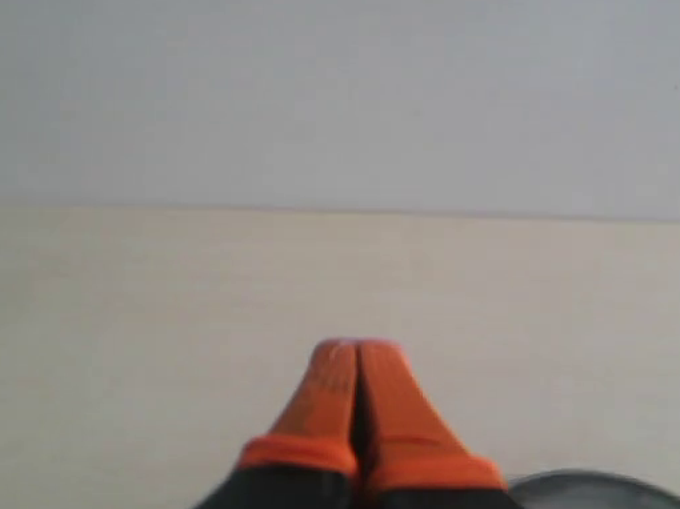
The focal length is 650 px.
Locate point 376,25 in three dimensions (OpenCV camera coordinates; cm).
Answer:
(3.0, -18.9, 53.3)

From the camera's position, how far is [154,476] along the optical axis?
452mm

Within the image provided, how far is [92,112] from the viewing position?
58.0 centimetres

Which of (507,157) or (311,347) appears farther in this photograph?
(507,157)

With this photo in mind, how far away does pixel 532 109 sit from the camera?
596mm

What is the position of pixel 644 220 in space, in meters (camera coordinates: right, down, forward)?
(0.326, -0.037, 0.699)

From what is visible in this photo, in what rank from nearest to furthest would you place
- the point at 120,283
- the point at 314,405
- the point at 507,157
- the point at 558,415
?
the point at 314,405 < the point at 558,415 < the point at 120,283 < the point at 507,157

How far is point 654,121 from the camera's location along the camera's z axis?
61.0 centimetres

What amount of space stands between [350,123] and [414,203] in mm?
120

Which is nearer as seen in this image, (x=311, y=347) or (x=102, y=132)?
(x=311, y=347)

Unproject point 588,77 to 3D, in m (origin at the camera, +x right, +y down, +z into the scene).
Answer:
(0.221, -0.157, 0.574)

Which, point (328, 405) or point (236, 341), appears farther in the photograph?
point (236, 341)

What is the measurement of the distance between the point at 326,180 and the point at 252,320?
0.166 metres

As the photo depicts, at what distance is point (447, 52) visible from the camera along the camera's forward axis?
55.2cm

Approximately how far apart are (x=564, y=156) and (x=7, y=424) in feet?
1.720

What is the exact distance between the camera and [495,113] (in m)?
0.597

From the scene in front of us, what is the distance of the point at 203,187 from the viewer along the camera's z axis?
2.113 feet

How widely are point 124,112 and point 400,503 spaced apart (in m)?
0.567

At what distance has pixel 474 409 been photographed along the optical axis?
51.0 centimetres

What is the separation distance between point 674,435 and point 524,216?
0.853 ft

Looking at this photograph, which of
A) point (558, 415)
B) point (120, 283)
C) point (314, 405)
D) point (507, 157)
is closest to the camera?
point (314, 405)

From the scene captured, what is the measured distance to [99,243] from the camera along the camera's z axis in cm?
61.3

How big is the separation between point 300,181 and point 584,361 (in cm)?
30.6
